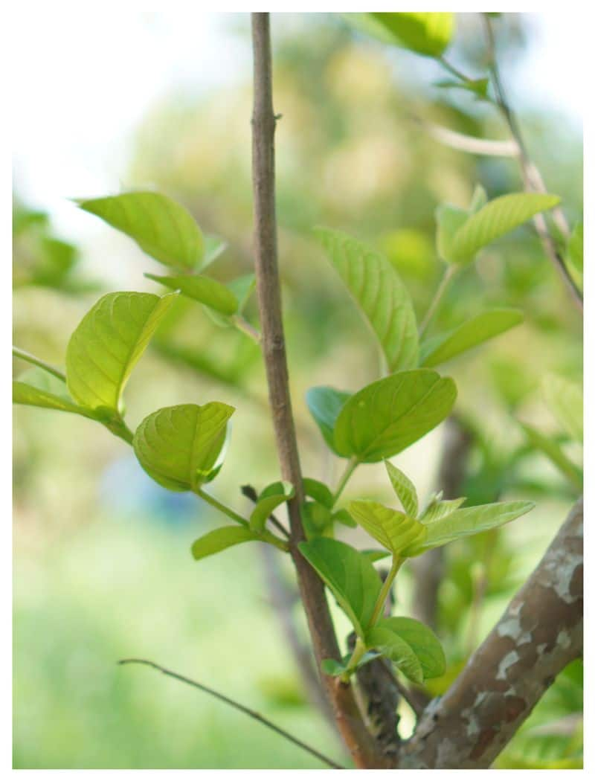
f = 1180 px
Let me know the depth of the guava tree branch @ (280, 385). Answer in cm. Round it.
58 cm

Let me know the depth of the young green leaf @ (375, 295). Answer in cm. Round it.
63 cm

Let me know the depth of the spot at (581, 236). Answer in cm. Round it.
68 cm

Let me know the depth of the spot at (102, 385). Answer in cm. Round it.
57 cm

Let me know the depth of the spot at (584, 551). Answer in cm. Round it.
63 cm

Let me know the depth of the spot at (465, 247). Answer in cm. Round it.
67 cm

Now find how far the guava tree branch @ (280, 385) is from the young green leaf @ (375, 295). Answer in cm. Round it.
9 cm

